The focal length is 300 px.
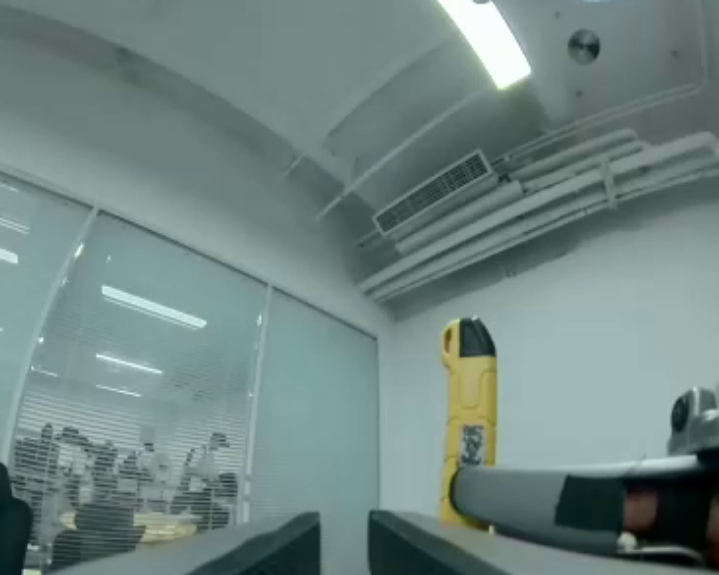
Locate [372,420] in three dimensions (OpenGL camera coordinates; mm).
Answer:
(102, -955, -1979)

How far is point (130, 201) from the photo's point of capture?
1459mm

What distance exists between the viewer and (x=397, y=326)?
2.755 metres

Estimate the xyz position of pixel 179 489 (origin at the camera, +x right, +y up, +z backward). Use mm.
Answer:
(-808, -853, -963)

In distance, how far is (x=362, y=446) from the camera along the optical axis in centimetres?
180.0

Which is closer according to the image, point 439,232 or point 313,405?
point 313,405

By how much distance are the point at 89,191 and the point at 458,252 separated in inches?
96.38

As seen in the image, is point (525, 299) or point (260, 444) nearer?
point (260, 444)

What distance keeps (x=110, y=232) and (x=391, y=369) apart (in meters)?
2.172

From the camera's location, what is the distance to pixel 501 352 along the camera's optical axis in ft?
6.609

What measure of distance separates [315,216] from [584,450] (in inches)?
101.91

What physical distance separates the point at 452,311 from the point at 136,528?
101.05 inches

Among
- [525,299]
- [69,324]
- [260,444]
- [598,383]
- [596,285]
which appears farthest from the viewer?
[525,299]

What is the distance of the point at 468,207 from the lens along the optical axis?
218.1 centimetres

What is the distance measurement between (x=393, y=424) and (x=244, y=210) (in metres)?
1.946

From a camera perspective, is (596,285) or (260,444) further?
(596,285)

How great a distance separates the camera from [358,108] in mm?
2150

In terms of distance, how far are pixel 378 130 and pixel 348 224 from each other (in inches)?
36.00

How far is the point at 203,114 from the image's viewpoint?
7.152 feet

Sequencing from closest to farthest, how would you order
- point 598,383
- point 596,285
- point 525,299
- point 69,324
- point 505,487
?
point 505,487, point 69,324, point 598,383, point 596,285, point 525,299

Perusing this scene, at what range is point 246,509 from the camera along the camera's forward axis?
3.614ft

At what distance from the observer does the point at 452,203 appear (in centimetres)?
225.0

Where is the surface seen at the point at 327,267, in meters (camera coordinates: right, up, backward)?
(-0.256, 0.160, -2.397)
